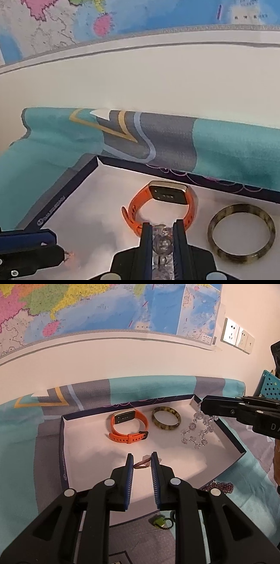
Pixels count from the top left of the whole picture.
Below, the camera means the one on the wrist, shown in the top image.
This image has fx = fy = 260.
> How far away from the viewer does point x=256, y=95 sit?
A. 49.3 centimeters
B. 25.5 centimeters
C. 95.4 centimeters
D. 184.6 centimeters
B
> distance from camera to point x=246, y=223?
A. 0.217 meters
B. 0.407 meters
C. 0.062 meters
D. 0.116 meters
A
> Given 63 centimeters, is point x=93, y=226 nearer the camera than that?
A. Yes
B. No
A
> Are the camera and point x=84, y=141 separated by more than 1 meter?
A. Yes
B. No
B
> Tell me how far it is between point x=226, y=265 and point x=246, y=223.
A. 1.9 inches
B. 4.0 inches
A
